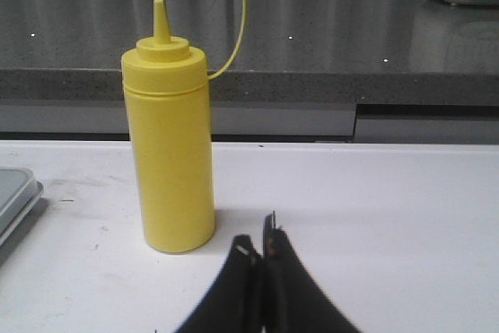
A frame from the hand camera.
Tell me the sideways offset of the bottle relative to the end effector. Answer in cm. 6.5 cm to the left
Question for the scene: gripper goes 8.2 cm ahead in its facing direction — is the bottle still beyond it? yep
